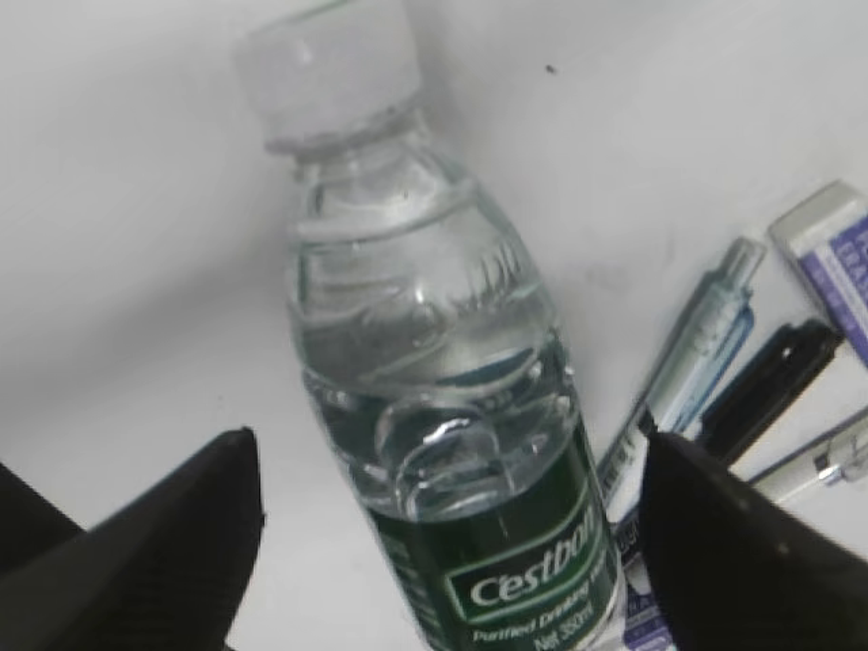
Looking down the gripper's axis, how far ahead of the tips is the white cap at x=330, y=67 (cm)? 5.8 cm
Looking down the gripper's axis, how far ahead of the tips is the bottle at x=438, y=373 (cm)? 1.6 cm
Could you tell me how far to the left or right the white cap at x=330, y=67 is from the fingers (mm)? 26 mm left
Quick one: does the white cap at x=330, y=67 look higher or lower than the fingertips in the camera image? higher
